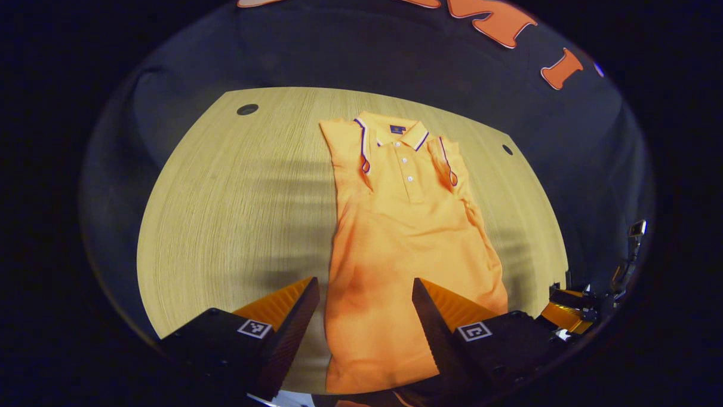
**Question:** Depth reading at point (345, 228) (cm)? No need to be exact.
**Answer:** 25 cm

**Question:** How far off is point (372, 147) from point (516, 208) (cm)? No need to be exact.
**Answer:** 39 cm

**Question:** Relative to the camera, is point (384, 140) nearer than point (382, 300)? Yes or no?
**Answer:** No

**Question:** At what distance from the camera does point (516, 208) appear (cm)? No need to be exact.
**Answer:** 36 cm

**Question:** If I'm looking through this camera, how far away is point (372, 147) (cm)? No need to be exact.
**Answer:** 36 cm

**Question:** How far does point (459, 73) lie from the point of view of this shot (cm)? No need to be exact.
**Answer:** 38 cm

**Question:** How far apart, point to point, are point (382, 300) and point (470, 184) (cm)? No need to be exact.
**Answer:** 32 cm

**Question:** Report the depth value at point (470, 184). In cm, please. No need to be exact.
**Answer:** 37 cm

